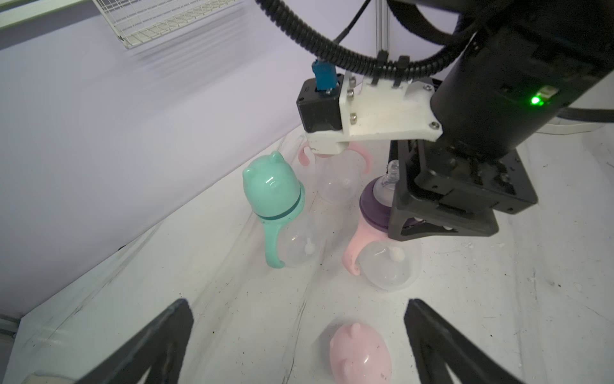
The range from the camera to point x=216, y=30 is 46.4 cm.
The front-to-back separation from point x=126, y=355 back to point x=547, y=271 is 20.2 cm.
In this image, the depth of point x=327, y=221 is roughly 40.0 cm.
